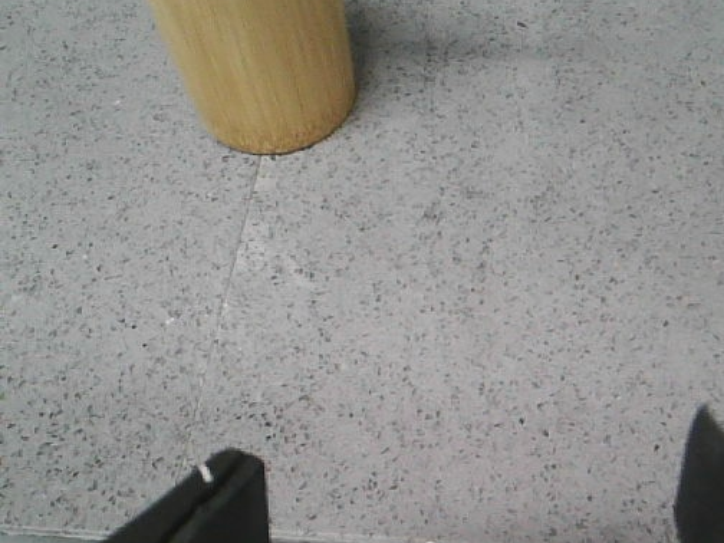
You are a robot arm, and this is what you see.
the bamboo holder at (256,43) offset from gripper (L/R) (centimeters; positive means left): 8.4
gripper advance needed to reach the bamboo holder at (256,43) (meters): 0.203
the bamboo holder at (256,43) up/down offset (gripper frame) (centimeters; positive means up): 6.7
